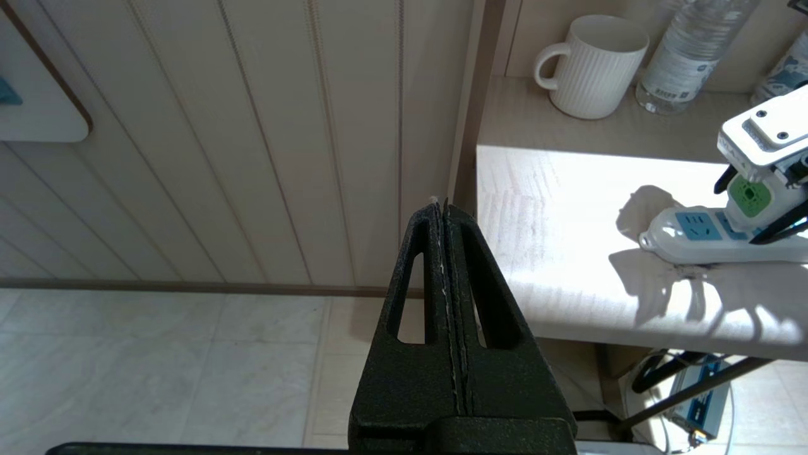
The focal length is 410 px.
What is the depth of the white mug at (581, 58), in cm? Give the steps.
Actual size ~ 10.5 cm
Edge pixels: (554, 44), (629, 84)
Size in pixels = sqrt((629 - 554)**2 + (84 - 44)**2) = 85 px
Distance from the camera = focal length * actual size / size in pixels = 410 * 10.5 / 85 = 50.6 cm
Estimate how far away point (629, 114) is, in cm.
53.8
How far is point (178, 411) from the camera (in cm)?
101.8
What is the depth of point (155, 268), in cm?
105.0
